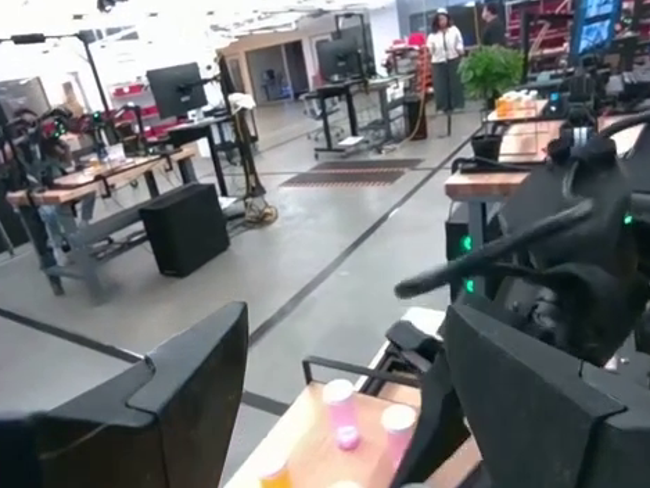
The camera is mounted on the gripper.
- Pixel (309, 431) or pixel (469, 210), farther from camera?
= pixel (469, 210)
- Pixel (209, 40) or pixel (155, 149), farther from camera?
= pixel (209, 40)
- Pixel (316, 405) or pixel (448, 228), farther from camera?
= pixel (448, 228)
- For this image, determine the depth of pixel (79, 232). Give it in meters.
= 3.09
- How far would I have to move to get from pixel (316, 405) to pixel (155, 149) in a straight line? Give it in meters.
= 3.63
